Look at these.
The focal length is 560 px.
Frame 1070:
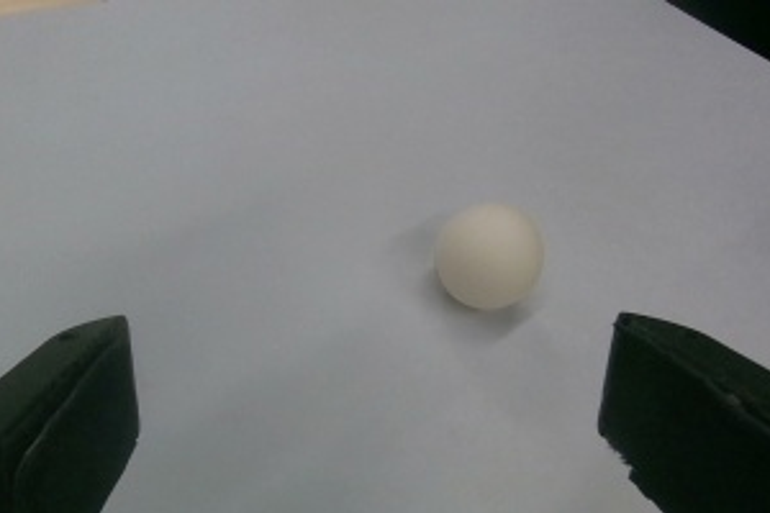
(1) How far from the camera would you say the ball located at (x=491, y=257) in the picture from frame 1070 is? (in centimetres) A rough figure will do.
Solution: 19 cm.
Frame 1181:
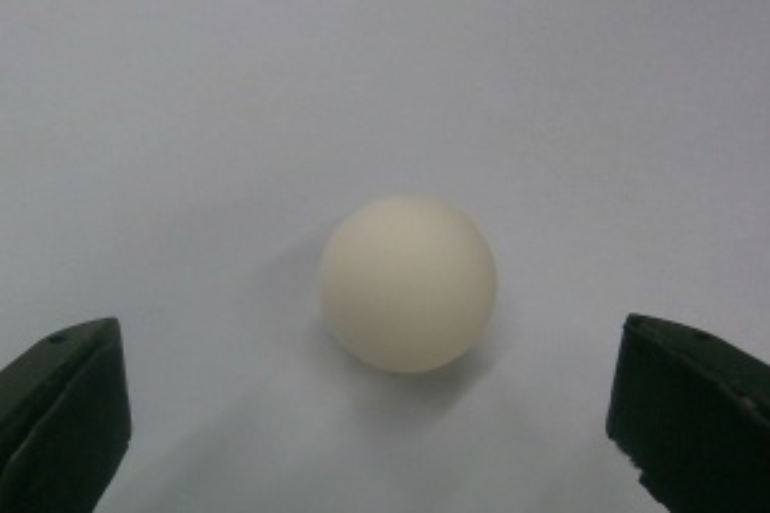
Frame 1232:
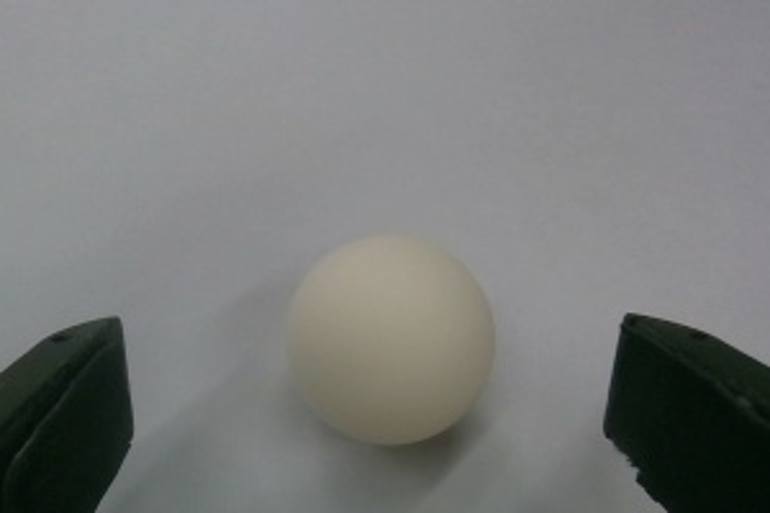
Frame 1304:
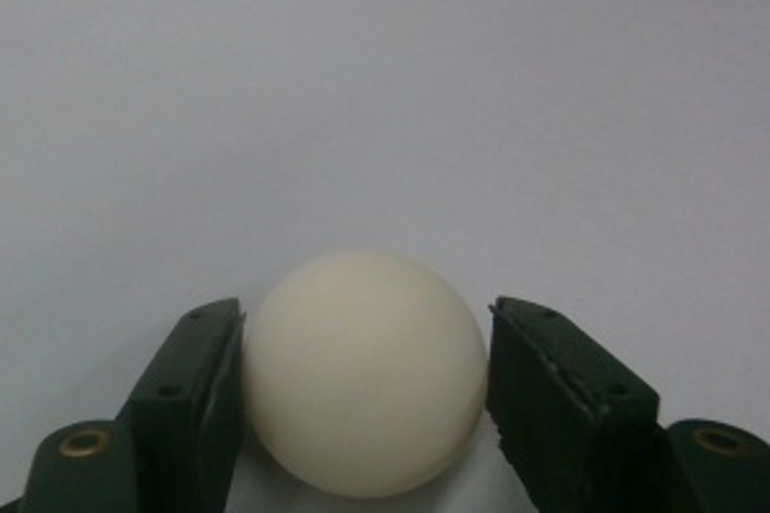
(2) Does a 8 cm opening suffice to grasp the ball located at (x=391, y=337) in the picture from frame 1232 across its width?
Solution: Yes.
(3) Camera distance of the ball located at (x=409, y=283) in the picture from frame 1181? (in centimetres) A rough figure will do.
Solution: 11 cm.
